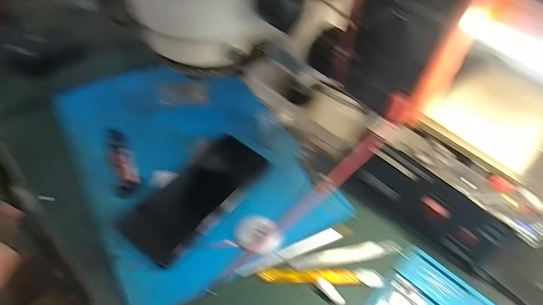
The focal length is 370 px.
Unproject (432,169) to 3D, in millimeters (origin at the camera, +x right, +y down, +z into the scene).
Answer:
(157, 16, 355)

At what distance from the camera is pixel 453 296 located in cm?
35.2

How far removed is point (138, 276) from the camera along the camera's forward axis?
34.1 cm

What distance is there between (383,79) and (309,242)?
0.588ft

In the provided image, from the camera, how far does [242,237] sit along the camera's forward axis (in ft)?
1.226

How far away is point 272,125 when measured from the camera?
0.492m

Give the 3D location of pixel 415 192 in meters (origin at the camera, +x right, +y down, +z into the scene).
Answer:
(0.148, 0.041, 0.376)

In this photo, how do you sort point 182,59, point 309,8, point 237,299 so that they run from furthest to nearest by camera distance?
point 309,8, point 237,299, point 182,59

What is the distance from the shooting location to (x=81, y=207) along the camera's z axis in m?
0.386

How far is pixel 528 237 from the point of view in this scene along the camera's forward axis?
12.00 inches

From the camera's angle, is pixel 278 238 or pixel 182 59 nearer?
pixel 182 59

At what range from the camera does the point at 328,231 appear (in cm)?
38.9

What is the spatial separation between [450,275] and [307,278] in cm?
14.6

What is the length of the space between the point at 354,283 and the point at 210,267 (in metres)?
0.141

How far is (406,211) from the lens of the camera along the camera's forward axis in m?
0.390

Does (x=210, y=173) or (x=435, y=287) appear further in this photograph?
(x=210, y=173)

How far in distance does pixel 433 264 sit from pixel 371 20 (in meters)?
0.252

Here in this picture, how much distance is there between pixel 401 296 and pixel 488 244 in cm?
9.6

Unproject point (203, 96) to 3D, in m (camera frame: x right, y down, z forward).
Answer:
(-0.094, -0.078, 0.508)

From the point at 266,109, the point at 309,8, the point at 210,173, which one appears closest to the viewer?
the point at 309,8

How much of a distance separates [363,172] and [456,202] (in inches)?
3.91

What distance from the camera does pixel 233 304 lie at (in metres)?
0.332

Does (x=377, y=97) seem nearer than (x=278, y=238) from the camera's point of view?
Yes
